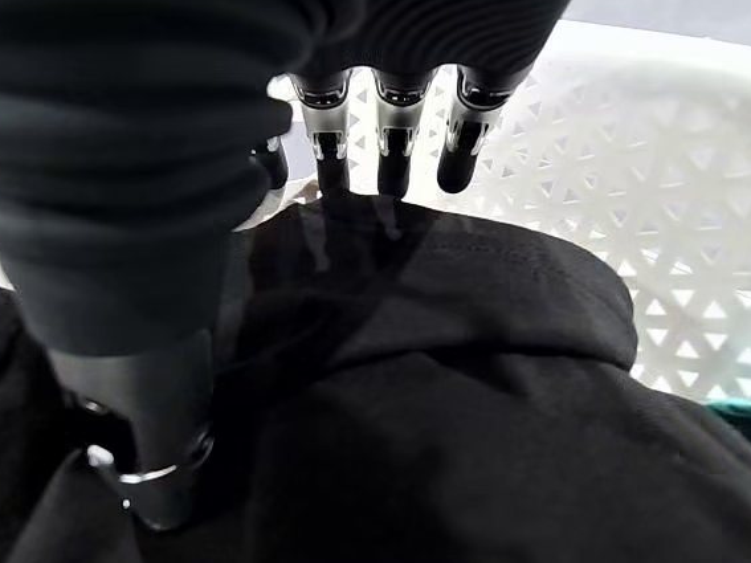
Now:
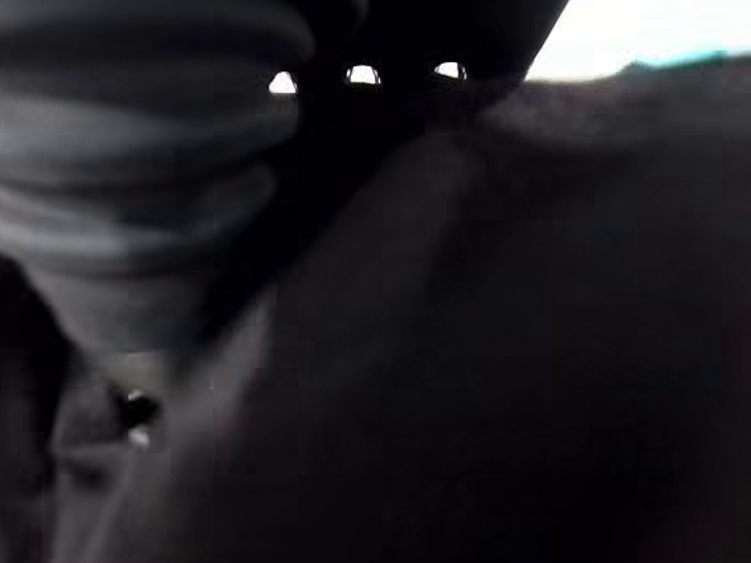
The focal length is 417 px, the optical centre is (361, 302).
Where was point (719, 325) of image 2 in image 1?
on the gripper
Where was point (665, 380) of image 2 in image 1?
on the gripper
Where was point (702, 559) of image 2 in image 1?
on the gripper
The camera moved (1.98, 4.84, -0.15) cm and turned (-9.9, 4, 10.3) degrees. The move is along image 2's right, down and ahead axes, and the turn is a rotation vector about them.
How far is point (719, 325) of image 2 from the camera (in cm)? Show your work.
Match in image 1: it moves with the camera, so can't triangulate
Estimated depth ≈ 6.0 cm
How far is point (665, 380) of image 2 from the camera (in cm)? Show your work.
Match in image 1: it moves with the camera, so can't triangulate
Estimated depth ≈ 5.7 cm
